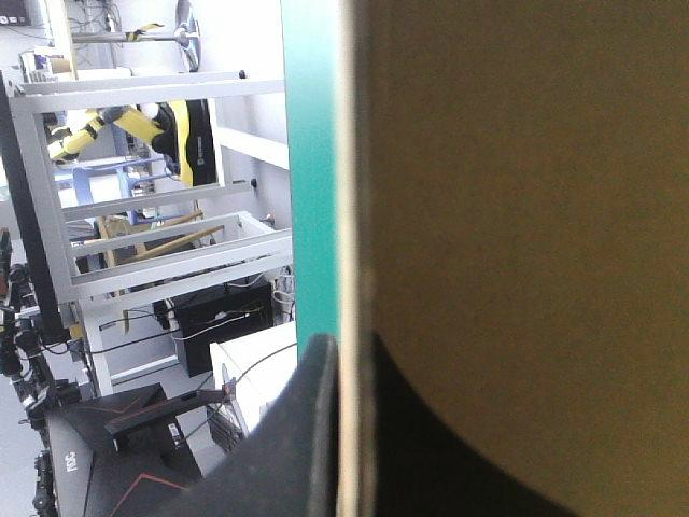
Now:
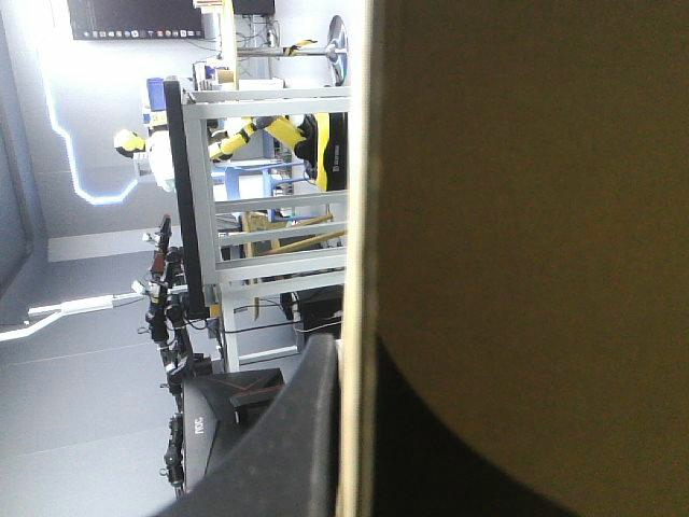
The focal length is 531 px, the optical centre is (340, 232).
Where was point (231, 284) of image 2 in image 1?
[94, 299]
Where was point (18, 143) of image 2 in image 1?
out of view
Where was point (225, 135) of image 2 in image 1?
[67, 132]
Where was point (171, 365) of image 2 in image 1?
[30, 399]
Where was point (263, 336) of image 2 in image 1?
[137, 351]
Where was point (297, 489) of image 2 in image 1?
on the gripper
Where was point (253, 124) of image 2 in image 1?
[100, 118]
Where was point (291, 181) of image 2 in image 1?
[151, 179]
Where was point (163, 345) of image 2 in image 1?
[16, 378]
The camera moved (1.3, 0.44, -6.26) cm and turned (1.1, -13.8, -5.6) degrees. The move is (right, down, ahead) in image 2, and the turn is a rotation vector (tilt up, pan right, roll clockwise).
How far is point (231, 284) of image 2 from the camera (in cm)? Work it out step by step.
In image 1: (94, 299)
Lens distortion: small
Without the rotation = (94, 299) rotated by (-1.1, 13.8, 5.6) degrees = (230, 287)
Shift in y = 287 - 284 = 3 px, too small to triangulate
Estimated depth ~ 175.7 cm
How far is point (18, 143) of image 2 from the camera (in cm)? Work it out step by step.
In image 1: out of view, so can't triangulate
Estimated depth ~ 442.4 cm
